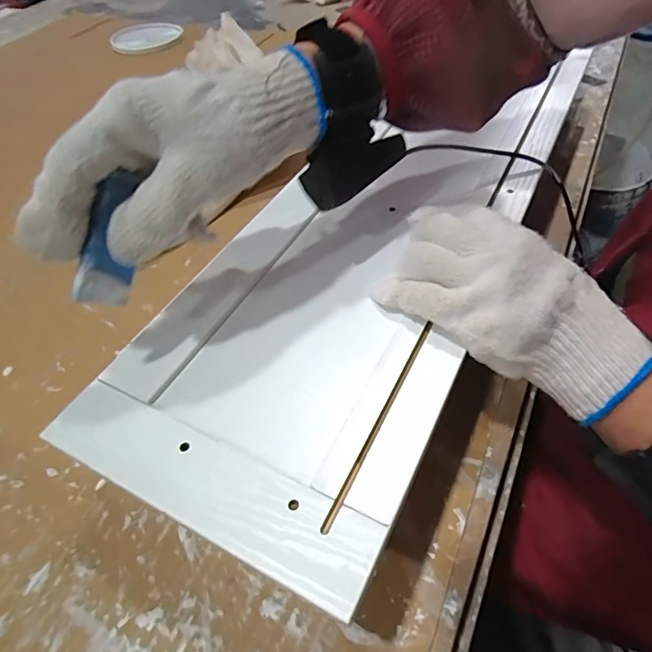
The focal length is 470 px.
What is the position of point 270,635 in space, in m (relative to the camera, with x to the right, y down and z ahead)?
(-0.028, 0.160, 0.249)

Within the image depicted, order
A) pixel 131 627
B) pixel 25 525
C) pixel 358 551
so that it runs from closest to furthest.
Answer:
pixel 358 551 < pixel 131 627 < pixel 25 525

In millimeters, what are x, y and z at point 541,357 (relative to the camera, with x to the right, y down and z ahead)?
(116, 17, 247)

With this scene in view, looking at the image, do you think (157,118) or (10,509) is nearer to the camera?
(157,118)

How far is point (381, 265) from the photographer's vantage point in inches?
12.19

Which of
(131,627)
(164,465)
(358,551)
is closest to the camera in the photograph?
(358,551)

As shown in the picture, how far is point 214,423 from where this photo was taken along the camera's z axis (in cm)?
24.6

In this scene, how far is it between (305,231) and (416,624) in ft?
0.816

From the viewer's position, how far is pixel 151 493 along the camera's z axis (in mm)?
223

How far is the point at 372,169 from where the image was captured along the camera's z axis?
0.934 ft

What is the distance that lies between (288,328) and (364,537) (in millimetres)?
127

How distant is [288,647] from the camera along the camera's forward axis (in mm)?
244

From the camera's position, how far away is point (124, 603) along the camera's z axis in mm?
265

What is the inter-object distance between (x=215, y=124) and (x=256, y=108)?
22 mm

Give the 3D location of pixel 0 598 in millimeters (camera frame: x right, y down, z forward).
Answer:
(-179, 150, 271)

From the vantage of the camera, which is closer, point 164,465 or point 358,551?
point 358,551

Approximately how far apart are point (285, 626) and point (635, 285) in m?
0.293

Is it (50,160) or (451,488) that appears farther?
(451,488)

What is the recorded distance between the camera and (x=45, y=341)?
1.297ft

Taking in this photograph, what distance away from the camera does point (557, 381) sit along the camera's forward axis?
0.247 m

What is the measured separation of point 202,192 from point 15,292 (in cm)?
32.0

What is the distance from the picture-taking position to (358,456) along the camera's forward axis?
0.226 meters

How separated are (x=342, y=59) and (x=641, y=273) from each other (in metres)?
0.229
